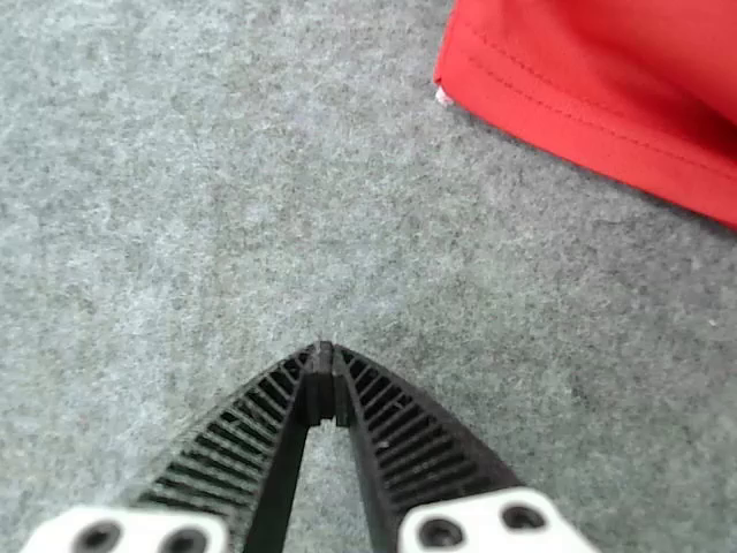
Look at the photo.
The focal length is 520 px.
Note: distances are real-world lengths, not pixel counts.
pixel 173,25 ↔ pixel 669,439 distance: 172 millimetres
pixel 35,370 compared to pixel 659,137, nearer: pixel 659,137
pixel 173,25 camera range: 153 millimetres
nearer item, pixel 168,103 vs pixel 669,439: pixel 669,439
